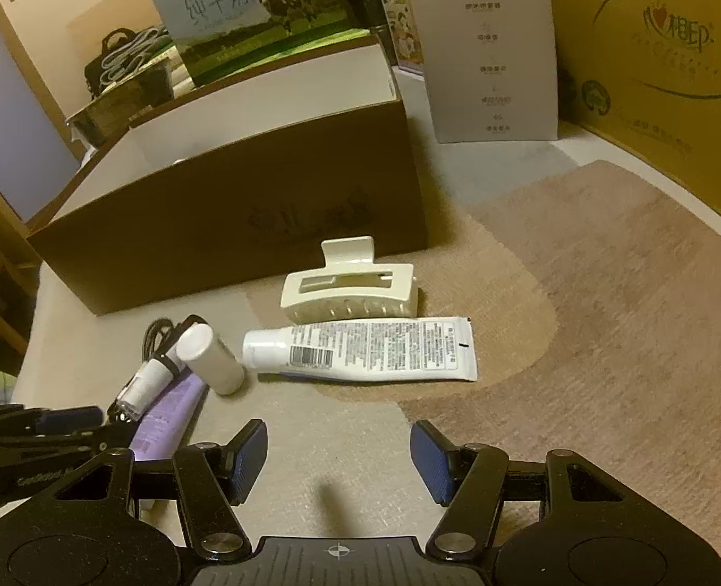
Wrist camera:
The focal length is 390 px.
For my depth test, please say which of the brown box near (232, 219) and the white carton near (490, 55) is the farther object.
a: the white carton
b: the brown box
a
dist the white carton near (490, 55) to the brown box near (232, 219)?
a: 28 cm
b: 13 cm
a
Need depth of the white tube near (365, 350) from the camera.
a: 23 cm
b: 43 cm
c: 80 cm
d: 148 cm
a
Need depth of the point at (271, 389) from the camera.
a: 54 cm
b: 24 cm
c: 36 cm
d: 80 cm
b
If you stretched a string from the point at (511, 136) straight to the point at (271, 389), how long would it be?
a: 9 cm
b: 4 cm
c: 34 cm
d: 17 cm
c
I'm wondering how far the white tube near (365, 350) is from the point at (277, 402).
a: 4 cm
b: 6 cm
b
